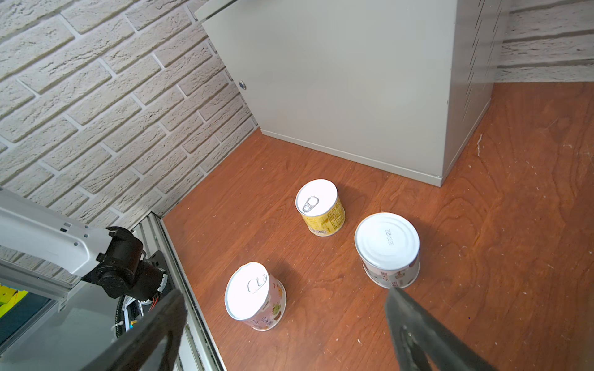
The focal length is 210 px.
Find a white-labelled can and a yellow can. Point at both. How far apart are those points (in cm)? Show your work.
White-labelled can: at (386, 236), depth ≈ 27.1 cm
Yellow can: at (318, 205), depth ≈ 35.1 cm
Difference in the image plane ≈ 8.1 cm
Depth difference = 35.1 − 27.1 = 8.0 cm
Total distance = √(difference in the image plane² + depth difference²) = √(8.1² + 8.0²) = 11.4 cm
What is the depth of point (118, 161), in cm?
61.3
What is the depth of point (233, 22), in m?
0.426
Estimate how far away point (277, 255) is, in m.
0.395
